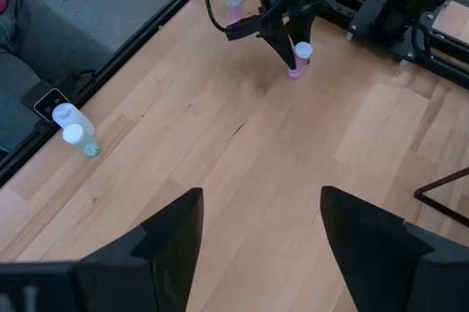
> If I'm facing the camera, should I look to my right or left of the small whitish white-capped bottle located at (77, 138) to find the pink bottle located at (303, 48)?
left
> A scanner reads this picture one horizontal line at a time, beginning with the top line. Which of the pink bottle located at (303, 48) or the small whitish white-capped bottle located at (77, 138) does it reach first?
the pink bottle
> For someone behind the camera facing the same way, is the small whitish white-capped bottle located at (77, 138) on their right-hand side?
no
